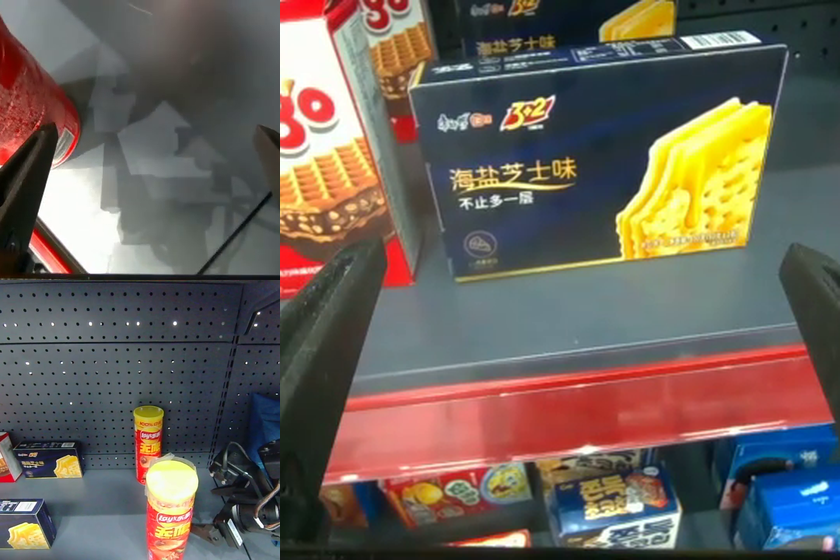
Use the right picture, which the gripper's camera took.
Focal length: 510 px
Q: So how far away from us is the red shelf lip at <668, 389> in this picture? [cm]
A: Roughly 21.4 cm
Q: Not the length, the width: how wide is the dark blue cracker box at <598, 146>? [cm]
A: Roughly 9.8 cm
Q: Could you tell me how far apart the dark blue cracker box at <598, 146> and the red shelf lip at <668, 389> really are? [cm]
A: Roughly 10.7 cm
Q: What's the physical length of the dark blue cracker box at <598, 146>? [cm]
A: Roughly 14.9 cm
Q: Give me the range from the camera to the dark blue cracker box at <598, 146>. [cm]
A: Roughly 21.7 cm
